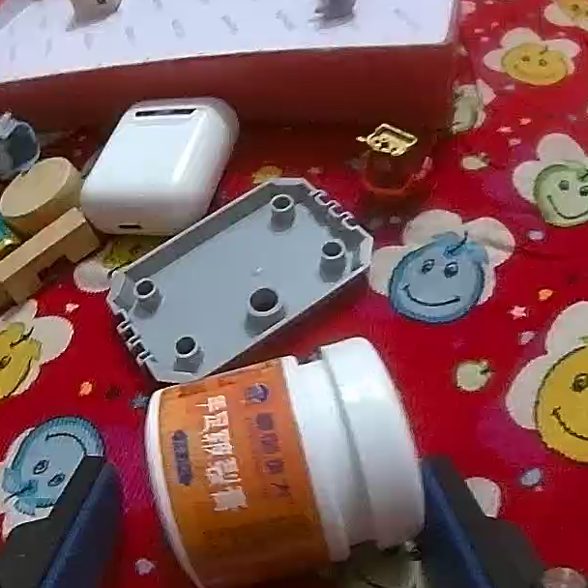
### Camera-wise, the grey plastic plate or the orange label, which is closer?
the orange label

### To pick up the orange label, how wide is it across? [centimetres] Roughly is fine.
~2 centimeters

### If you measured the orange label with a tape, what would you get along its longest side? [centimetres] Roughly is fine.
~4 centimeters

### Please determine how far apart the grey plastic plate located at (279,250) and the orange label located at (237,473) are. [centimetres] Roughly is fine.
~8 centimeters

